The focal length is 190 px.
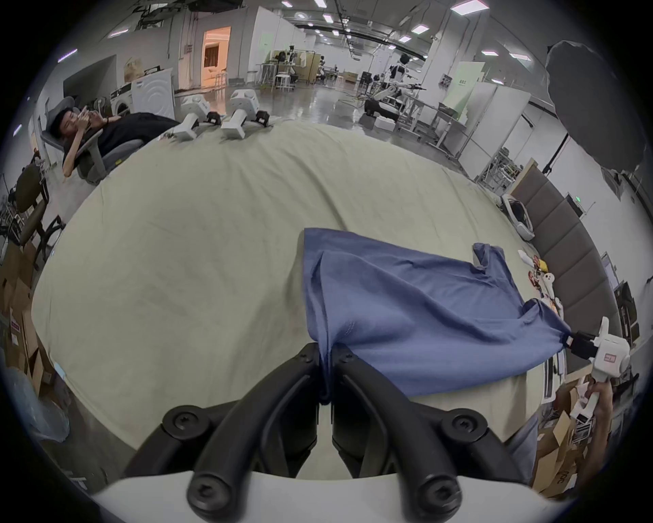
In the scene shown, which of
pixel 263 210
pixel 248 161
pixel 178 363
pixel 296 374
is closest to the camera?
pixel 296 374

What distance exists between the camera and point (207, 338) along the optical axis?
21.1 cm

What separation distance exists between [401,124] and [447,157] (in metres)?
1.145

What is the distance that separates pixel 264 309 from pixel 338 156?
0.525 m

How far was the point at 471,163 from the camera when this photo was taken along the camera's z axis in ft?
7.250

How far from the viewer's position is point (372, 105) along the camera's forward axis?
2828mm

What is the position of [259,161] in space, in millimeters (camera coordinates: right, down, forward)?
(-182, -275, 461)

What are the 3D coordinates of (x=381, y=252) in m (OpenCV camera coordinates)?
(0.095, -0.017, 0.325)

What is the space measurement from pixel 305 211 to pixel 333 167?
0.746 feet

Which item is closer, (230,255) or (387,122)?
(230,255)

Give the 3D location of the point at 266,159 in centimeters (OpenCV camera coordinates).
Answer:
(-16.6, -28.7, 47.3)

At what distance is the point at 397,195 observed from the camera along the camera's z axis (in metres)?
0.496

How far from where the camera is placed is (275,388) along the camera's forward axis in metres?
0.064

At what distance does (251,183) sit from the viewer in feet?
1.304

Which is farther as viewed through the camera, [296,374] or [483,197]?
[483,197]

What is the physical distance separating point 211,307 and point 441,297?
0.372 m

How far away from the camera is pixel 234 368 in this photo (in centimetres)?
20.0

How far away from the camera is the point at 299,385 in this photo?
70 mm

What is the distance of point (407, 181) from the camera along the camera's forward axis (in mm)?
572

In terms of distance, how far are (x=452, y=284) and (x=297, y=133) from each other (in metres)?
0.709

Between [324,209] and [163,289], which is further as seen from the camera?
[324,209]

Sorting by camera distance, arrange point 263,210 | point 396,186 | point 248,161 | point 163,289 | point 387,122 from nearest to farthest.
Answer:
point 163,289 < point 263,210 < point 248,161 < point 396,186 < point 387,122

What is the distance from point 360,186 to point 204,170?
0.416 meters
